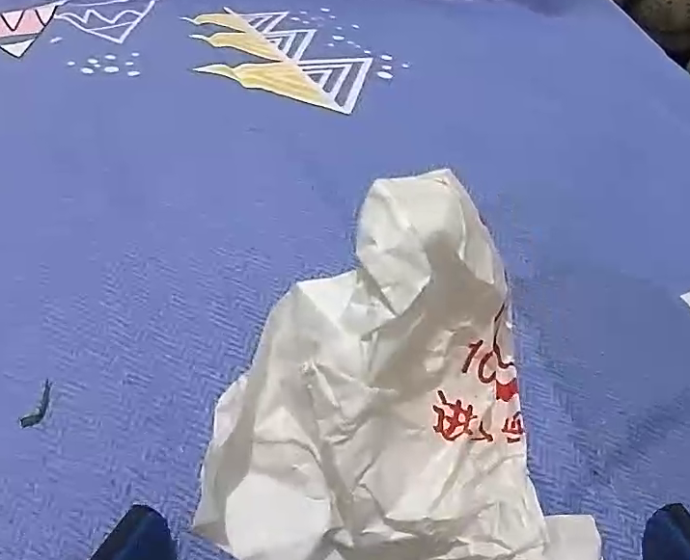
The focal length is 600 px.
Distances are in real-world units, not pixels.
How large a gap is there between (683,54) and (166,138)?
688 millimetres

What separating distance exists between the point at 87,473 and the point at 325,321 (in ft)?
0.236

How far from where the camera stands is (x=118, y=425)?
0.427 feet

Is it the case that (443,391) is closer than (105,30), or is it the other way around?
(443,391)

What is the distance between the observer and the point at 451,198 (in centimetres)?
10.1

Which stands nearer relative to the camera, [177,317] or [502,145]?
[177,317]

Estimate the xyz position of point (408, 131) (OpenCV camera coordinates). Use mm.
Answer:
(26, -64, 248)

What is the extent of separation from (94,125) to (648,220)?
237 mm

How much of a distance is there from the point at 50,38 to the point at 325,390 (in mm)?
293

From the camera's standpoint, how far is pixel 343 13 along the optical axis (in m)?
0.359

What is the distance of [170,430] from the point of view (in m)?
0.132

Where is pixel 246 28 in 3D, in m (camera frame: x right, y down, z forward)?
(-0.058, -0.143, 0.311)

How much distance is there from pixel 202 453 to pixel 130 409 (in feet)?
0.071

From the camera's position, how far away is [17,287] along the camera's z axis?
0.155 meters

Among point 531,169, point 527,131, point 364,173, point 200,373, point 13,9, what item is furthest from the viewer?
point 13,9

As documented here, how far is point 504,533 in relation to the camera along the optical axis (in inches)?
3.56

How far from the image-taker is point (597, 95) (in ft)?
1.088

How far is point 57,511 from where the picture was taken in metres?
0.112

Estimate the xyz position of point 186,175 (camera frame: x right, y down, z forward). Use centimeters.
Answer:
(-5.6, -3.7, 20.1)

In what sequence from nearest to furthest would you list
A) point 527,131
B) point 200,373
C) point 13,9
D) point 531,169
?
point 200,373 < point 531,169 < point 527,131 < point 13,9

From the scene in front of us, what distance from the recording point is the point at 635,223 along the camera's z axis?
23.2 cm

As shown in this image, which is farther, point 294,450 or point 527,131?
point 527,131

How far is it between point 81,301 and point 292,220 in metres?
0.072
